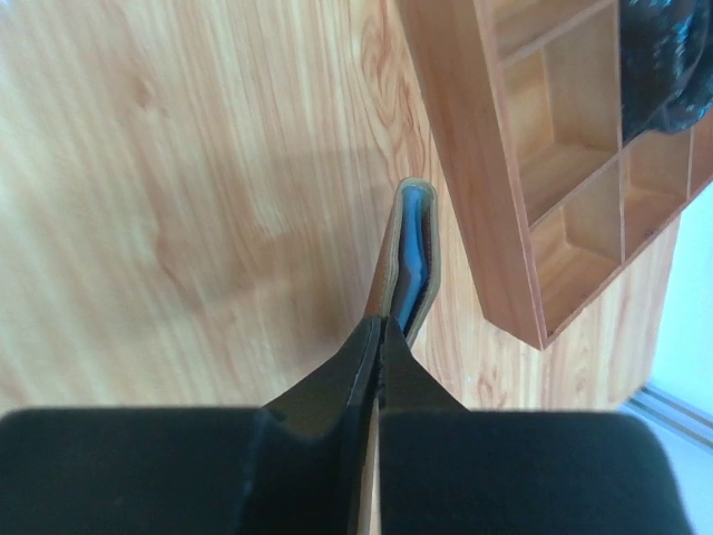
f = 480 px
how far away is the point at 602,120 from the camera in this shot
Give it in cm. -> around 25.5 centimetres
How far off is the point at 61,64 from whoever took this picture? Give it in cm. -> around 15.6 centimetres
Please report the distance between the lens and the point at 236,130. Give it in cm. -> around 19.1 centimetres
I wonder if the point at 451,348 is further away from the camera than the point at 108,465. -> yes
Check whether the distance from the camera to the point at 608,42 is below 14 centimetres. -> no
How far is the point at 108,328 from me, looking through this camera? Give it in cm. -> around 19.0 centimetres
